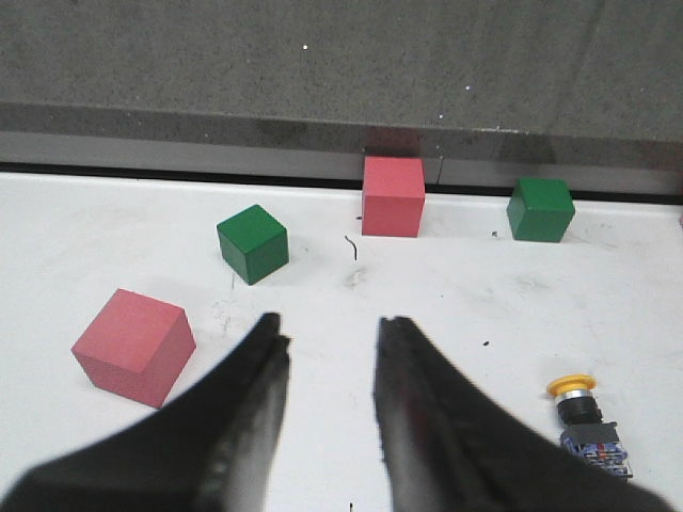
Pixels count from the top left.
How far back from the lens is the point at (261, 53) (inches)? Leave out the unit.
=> 24.2
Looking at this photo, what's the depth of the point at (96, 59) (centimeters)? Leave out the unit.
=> 59.2
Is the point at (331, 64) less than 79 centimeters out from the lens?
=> Yep.
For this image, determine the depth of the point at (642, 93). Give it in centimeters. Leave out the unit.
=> 58.7
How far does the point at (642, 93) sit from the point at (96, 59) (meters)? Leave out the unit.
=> 0.611
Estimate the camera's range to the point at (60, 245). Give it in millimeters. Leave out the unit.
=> 527
